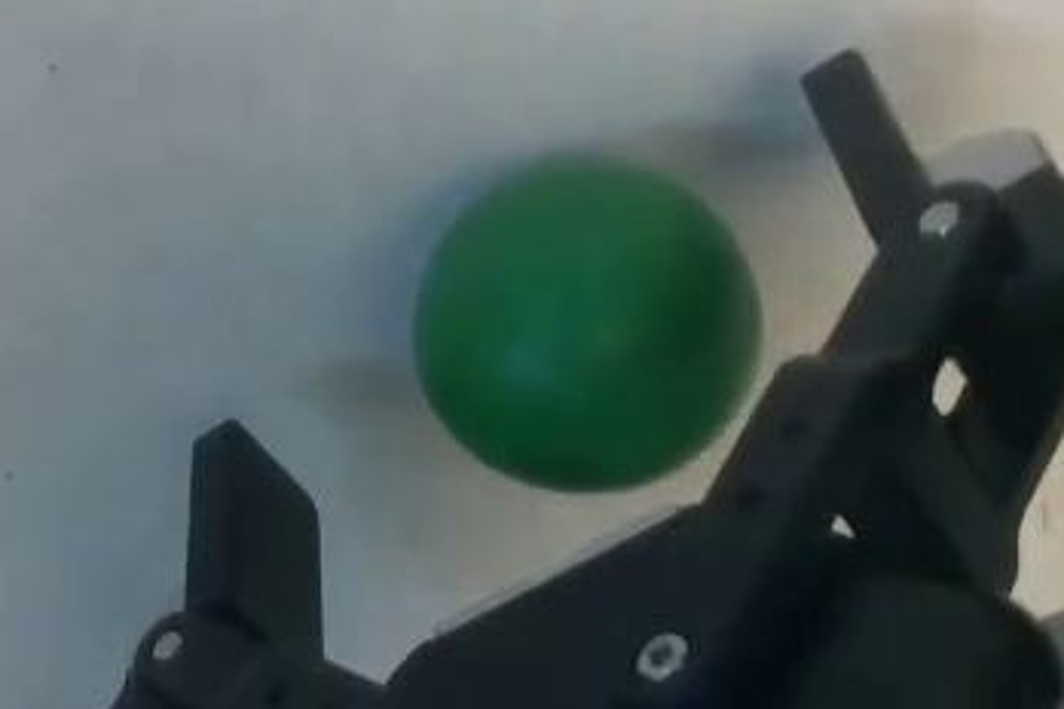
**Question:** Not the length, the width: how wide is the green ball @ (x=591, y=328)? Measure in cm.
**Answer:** 4.2

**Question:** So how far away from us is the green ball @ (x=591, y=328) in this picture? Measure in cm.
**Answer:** 22.1

